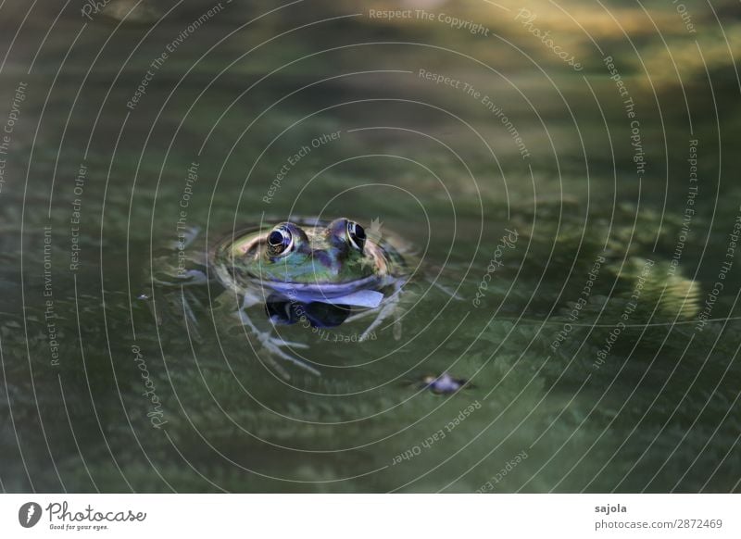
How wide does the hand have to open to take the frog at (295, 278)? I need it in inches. 1.9 in
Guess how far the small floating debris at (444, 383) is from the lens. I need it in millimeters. 352 mm
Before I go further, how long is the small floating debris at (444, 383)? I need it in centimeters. 1.3 cm
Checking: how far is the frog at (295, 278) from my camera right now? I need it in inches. 13.8 in
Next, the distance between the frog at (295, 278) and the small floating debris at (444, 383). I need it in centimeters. 5.5 cm
